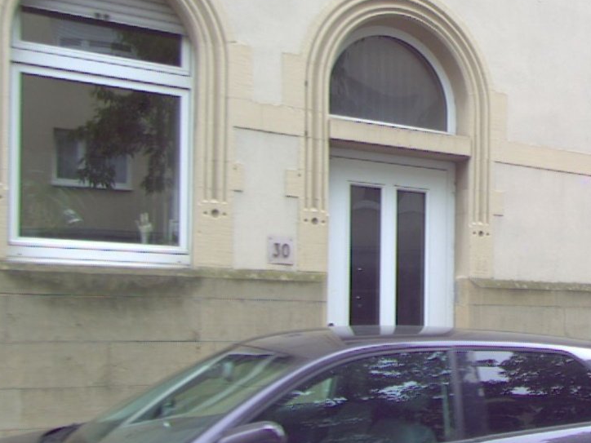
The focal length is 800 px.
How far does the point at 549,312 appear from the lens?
698 cm

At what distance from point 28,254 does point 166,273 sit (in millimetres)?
853

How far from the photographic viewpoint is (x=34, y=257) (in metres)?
5.59

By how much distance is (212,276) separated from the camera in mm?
6001

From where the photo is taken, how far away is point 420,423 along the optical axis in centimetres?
468

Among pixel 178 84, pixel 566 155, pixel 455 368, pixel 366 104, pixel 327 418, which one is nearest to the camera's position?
pixel 455 368

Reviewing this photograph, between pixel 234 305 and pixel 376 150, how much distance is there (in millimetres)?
1823

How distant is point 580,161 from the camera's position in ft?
24.1

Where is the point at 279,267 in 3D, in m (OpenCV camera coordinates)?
(-0.10, 0.33, 6.19)

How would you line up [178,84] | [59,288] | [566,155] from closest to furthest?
[59,288], [178,84], [566,155]

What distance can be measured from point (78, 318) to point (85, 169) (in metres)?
4.29

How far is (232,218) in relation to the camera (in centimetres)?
614

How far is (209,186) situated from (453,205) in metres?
2.18

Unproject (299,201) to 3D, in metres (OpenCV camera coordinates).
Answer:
(0.05, -0.14, 6.33)

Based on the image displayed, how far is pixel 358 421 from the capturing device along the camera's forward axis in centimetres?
390

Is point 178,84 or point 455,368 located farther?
point 178,84

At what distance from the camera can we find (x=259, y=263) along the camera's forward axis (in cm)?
618

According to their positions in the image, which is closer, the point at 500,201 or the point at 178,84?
the point at 178,84

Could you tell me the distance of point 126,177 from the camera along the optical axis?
8.57 m

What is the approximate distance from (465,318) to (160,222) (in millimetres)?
2699

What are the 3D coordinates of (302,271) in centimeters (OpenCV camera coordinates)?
(6, 36, 623)

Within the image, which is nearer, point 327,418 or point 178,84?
point 327,418

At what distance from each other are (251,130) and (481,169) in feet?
6.65
